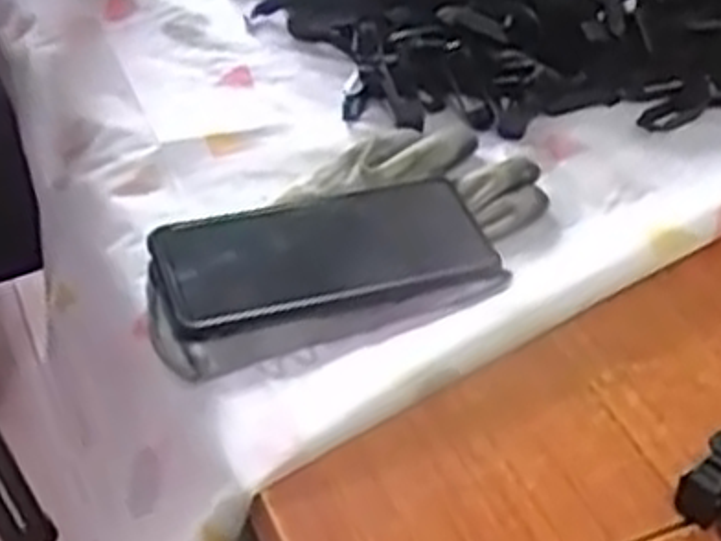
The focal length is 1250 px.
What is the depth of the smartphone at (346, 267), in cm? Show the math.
Edge pixels: (159, 287), (475, 219)
Real size across the line of sight ~ 16.0 cm
Size in the image = sqrt((475 - 159)**2 + (287 - 219)**2) = 323 px
Distance from the camera = focal length * real size / size in the image = 1250 * 16.0 / 323 = 61.9 cm
